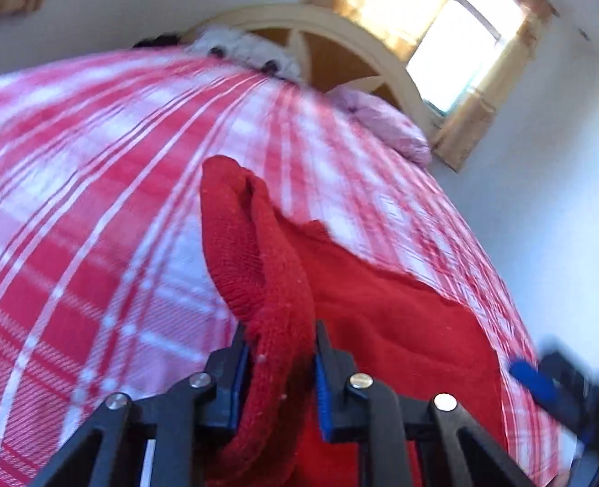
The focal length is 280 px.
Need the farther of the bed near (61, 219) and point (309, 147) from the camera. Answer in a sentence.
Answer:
Point (309, 147), it's more distant.
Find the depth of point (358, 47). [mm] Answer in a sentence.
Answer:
It's 1408 millimeters away.
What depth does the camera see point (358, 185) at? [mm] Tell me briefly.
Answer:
Roughly 553 millimeters.
